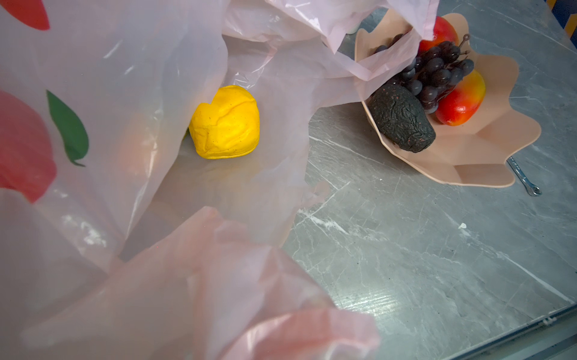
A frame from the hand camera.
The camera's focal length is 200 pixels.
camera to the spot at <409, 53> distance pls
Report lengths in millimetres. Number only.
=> 180
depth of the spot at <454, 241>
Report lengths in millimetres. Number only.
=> 272
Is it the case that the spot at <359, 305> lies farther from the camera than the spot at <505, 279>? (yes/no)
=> No.
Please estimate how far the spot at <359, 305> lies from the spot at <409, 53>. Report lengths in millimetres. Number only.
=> 247
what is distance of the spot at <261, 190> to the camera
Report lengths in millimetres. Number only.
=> 245
